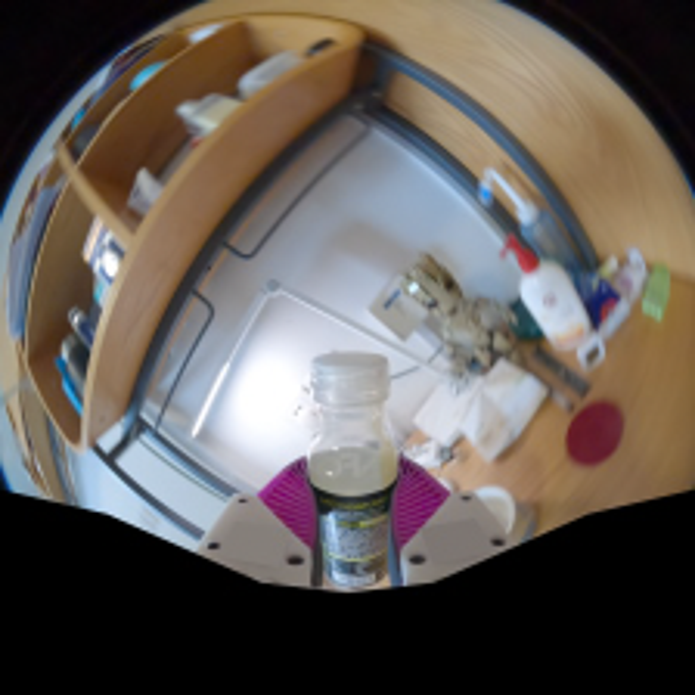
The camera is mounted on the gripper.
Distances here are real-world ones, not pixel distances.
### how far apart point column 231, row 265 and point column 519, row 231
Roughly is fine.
approx. 23 in

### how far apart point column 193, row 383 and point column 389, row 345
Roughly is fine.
approx. 16 in

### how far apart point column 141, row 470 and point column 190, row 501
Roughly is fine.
approx. 8 in

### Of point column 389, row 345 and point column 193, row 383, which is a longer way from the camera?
point column 193, row 383

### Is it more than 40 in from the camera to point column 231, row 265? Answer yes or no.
no

